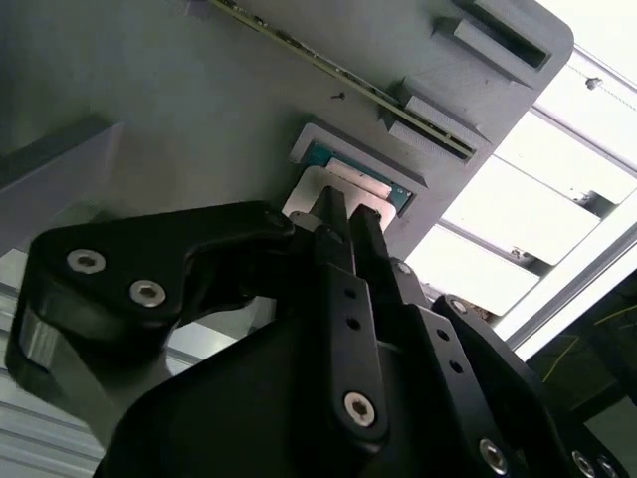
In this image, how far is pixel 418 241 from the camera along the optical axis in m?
0.19

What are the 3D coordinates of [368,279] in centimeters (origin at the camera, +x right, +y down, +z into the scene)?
(1.6, 1.4, 12.4)

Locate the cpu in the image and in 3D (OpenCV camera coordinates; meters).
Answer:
(307, 191), at (-0.004, -0.018, 0.162)

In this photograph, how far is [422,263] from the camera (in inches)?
7.97

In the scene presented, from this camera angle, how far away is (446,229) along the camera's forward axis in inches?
7.58

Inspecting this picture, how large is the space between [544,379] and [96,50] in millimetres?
1662

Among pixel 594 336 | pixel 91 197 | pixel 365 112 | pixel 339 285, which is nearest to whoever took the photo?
pixel 339 285

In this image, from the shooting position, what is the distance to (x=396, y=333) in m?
0.10

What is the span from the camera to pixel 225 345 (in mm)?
239

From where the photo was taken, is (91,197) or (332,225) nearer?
(332,225)

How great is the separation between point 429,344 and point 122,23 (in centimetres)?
15.4

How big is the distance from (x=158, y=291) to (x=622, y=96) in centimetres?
18.9

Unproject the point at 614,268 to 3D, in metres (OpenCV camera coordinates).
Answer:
(0.151, 0.016, 0.198)

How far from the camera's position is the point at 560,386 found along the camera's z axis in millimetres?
1431

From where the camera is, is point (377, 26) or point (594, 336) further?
point (594, 336)

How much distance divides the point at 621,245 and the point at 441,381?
0.560 feet

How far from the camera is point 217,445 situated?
0.188ft

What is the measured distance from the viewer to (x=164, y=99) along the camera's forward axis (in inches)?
6.29
